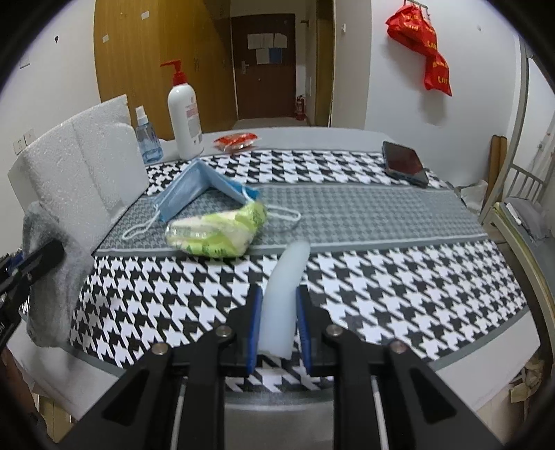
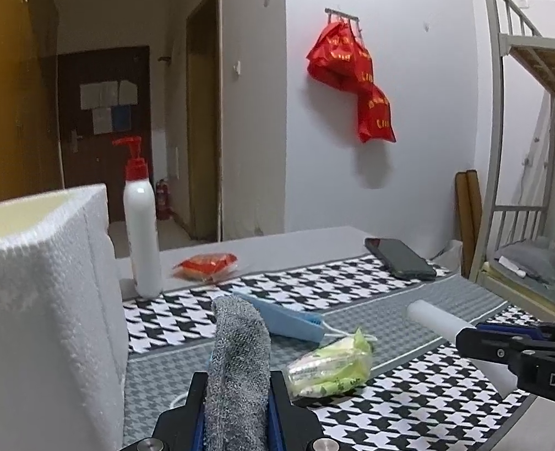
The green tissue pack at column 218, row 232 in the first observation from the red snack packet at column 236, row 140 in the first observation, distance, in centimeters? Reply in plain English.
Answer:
Straight line: 24.7 cm.
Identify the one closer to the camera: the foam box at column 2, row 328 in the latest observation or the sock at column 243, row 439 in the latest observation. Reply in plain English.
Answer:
It looks like the sock is nearer.
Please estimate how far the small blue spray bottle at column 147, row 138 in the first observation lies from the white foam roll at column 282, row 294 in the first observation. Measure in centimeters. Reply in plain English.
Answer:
Looks like 42.3 cm.
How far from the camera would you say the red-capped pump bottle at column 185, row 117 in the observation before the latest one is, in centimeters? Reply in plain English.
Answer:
30.2 cm or so.
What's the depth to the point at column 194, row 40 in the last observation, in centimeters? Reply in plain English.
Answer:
Depth: 250.3 cm.
